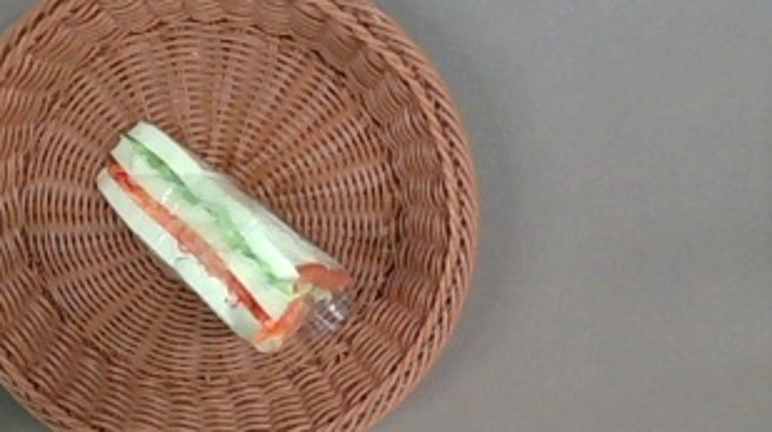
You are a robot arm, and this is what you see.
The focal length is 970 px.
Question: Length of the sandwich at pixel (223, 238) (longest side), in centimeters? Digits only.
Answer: 16.4

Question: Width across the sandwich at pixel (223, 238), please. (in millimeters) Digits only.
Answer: 54

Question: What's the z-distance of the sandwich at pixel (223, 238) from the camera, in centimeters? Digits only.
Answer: 47.9

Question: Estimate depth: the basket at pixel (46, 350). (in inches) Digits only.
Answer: 22.4

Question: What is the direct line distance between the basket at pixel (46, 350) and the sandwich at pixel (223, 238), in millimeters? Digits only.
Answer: 152

